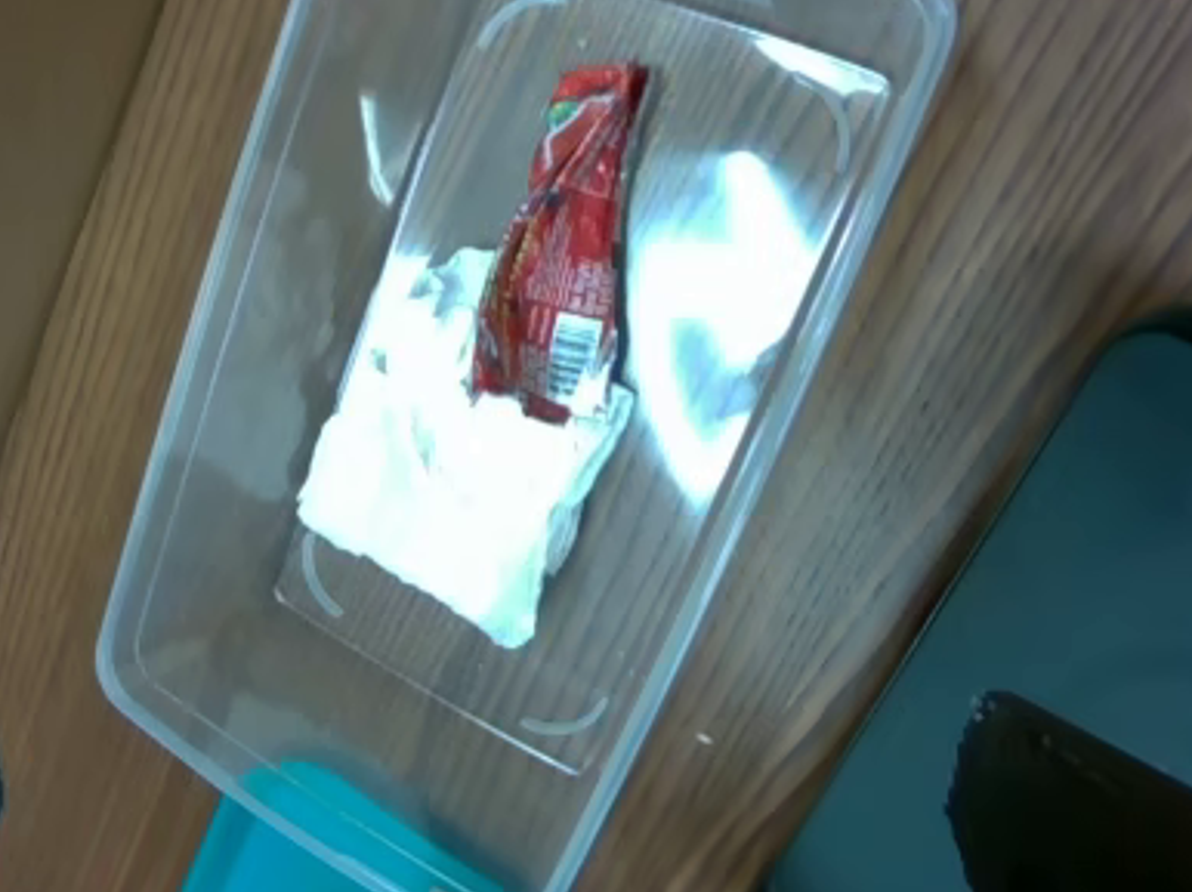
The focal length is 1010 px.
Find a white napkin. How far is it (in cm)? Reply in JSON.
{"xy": [449, 486], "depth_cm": 39.0}
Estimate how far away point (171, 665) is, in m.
0.376
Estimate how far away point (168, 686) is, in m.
0.367
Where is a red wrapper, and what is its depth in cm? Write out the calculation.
Pixel: (545, 353)
Edge pixels: (537, 413), (583, 67)
Span in pixels = √((583 - 537)² + (413 - 67)²) = 349 px
Actual span ≈ 12.8 cm
Distance = focal length · actual span / span in pixels = 1010 · 12.8 / 349 = 37.0 cm
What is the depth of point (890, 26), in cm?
31.3
